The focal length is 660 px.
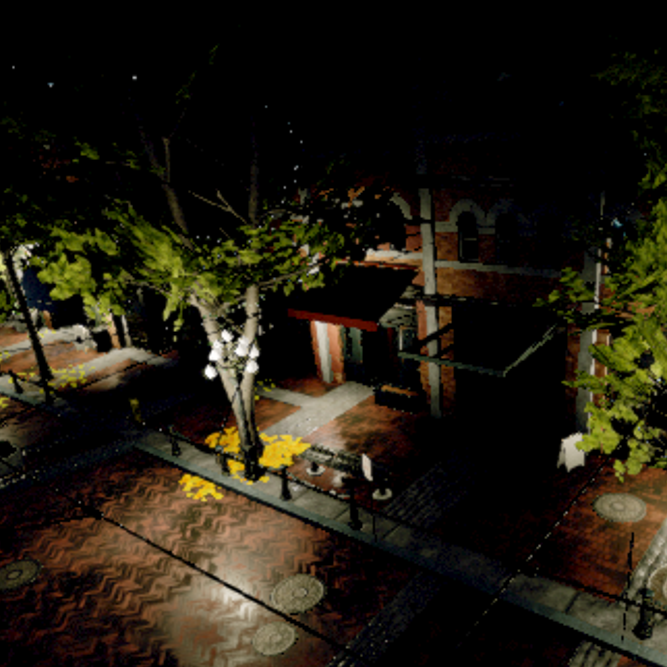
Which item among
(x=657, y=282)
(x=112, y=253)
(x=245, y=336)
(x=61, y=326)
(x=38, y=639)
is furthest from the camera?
(x=61, y=326)

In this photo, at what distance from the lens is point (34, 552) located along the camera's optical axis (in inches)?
553

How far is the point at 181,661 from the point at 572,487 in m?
8.56

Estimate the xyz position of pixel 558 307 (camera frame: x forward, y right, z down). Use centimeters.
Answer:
(825, 283, -29)

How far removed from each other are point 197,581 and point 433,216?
9.61 meters

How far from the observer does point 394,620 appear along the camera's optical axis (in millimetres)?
10869

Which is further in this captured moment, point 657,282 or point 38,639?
point 38,639

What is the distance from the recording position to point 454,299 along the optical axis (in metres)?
16.0

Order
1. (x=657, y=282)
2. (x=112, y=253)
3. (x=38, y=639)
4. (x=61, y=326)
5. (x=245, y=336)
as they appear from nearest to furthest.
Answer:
(x=657, y=282) → (x=38, y=639) → (x=112, y=253) → (x=245, y=336) → (x=61, y=326)

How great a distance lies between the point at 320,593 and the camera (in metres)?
11.7

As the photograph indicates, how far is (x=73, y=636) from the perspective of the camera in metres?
11.5

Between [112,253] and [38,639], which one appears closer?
[38,639]

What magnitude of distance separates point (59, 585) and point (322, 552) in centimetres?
522

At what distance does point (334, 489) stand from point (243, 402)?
286 centimetres

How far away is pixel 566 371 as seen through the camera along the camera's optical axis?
14.8 metres

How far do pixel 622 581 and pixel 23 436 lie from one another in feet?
54.5

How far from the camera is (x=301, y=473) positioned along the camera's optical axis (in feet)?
51.2

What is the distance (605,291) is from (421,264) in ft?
16.2

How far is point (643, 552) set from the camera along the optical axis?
11.6 meters

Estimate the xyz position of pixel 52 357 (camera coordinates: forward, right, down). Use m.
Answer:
(25.82, -10.63, 1.06)

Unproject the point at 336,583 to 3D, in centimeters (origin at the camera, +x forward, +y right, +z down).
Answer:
(1195, 8, 470)

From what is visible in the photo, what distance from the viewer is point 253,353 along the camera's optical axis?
49.3ft
